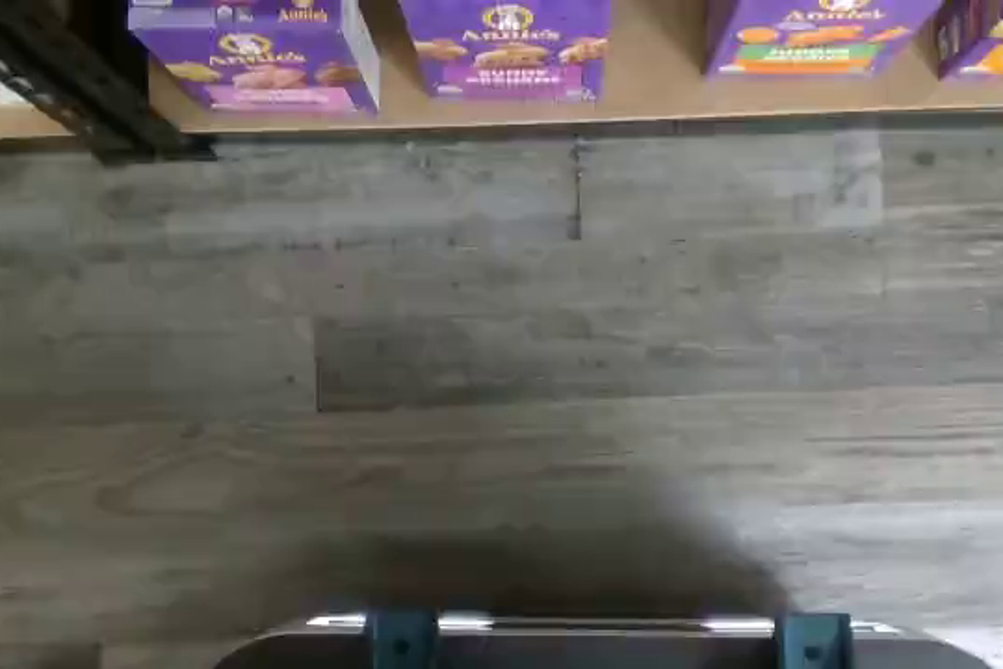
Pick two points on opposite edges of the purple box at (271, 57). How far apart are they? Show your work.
True size ≈ 14.1 cm
Edges: (151, 57), (357, 57)
Size in the image = 357 - 151 = 206 px
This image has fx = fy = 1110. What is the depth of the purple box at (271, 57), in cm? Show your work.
Distance from the camera = focal length * true size / size in the image = 1110 * 14.1 / 206 = 76.0 cm
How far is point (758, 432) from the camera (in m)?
0.983
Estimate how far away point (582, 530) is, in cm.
98.4
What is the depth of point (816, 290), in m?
0.984
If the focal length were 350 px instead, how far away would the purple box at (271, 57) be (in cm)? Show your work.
Distance from the camera = focal length * true size / size in the image = 350 * 14.1 / 206 = 24.0 cm
